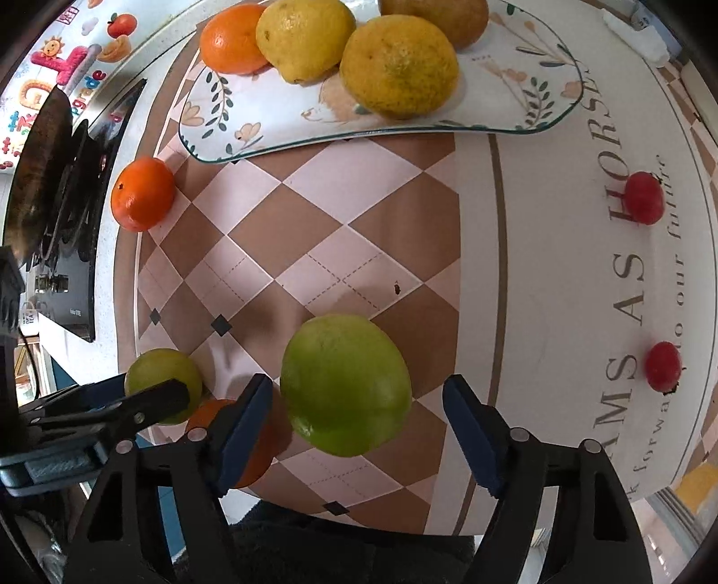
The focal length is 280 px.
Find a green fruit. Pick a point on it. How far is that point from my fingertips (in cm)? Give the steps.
Where the fingertips would meet: at (359, 381), depth ≈ 12.9 cm
Green fruit: at (345, 384), depth ≈ 9.4 cm
Ahead = object depth - fingertip depth = 9.4 - 12.9 = -3.5 cm
Right of the fingertips ≈ -0.5 cm
Down from the fingertips ≈ -0.9 cm
Straight-line distance = sqrt(ahead^2 + right^2 + down^2) = sqrt((-3.5)^2 + (-0.5)^2 + (-0.9)^2) = 3.6 cm
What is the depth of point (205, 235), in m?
0.170
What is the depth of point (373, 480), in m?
0.144
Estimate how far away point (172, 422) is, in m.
0.143
